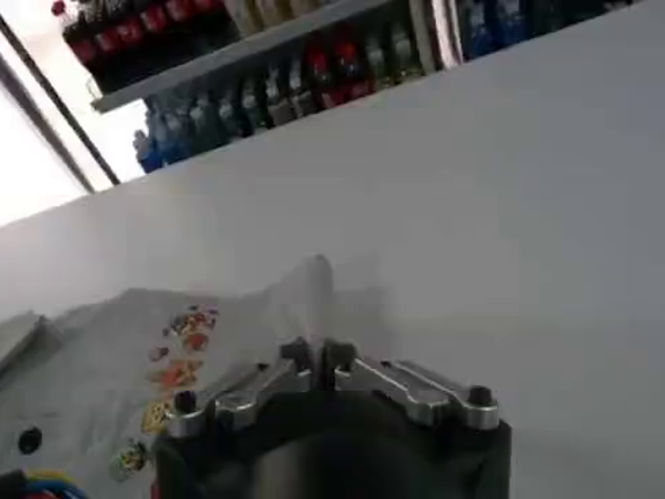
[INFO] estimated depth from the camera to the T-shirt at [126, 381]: 27cm
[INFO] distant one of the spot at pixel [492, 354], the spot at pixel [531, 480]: the spot at pixel [492, 354]
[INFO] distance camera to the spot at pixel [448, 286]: 25cm
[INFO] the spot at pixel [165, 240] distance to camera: 39cm
